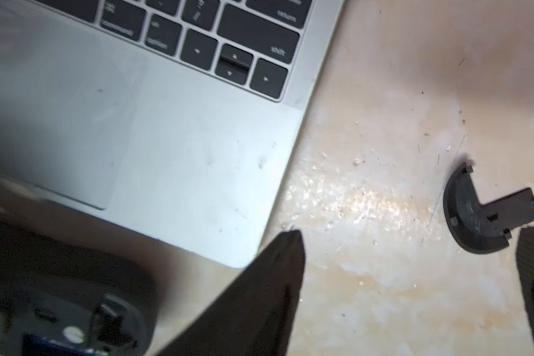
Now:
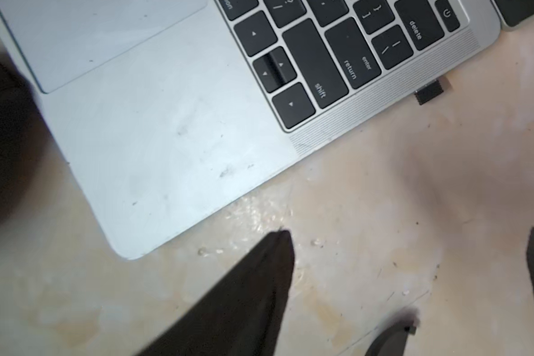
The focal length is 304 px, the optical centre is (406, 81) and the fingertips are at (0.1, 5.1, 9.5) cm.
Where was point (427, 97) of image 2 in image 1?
out of view
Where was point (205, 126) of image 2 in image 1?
[221, 144]
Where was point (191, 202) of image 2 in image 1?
[255, 200]
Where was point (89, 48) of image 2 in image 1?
[105, 157]
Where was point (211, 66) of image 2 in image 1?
[189, 100]
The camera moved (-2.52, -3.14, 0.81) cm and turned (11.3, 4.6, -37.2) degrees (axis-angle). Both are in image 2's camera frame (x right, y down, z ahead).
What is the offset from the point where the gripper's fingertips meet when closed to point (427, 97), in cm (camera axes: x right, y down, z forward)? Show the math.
In image 1: out of view, so can't triangulate
Estimated depth ≈ 15.4 cm
Right of the camera = (x - centre x) × depth / focal length = (427 - 406) × 15.4 / 304 = 1.1 cm
Down from the camera = (y - centre y) × depth / focal length = (97 - 81) × 15.4 / 304 = 0.8 cm
From the fingertips = (right, down, depth) - fingertips = (1.1, 0.8, 15.4) - (0.1, 5.1, 9.5) = (1.0, -4.3, 5.9) cm
Between the fingers? no
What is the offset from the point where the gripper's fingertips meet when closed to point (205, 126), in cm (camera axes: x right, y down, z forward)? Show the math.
In image 1: (221, 144)
Lens distortion: small
Without the rotation = (221, 144) rotated by (-11.3, -4.6, 37.2) degrees = (163, 64)
Shift in y = 64 - 126 = -62 px
Pixels from centre = 64 - 81 = -17 px
Depth = (focal length × move down - pixels from centre × move ahead) / shift = (304 × (-3.14) - (-17) × 0.81) / (-62) = (-954.56 - (-13.77)) / (-62) = -940.79 / (-62) = 15.2 cm
Right of the camera ≈ -10.1 cm
Down from the camera ≈ 2.1 cm
From the fingertips = (right, down, depth) - fingertips = (-10.1, 2.1, 15.2) - (0.1, 5.1, 9.5) = (-10.2, -3.0, 5.7) cm
Between the fingers? no
